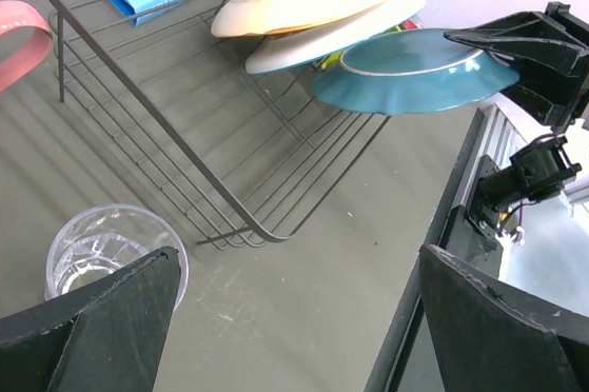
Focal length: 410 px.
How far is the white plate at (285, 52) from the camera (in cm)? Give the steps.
Actual size ≈ 19.3 cm
Opposite edges: (245, 64), (425, 3)
Apparent size = √((425 − 245)² + (64 − 3)²) = 190 px
Depth = focal length × actual size / apparent size = 410 × 19.3 / 190 = 41.6 cm
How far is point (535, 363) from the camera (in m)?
0.07
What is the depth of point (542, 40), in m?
0.33
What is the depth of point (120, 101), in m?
0.38
